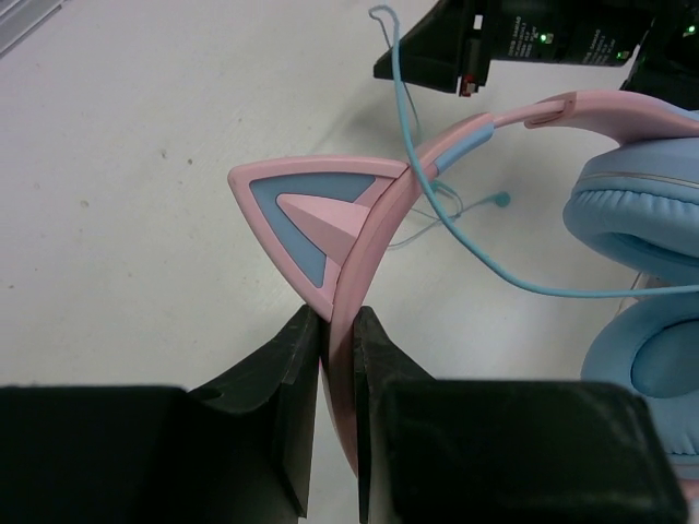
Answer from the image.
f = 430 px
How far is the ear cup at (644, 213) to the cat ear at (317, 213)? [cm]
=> 11.6 cm
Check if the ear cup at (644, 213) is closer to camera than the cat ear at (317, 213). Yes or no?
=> No
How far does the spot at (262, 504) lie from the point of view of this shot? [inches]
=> 2.8 in
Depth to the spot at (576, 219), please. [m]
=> 0.175 m
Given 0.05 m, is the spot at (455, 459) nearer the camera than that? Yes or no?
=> Yes
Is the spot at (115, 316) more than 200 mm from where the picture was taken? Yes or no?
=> Yes
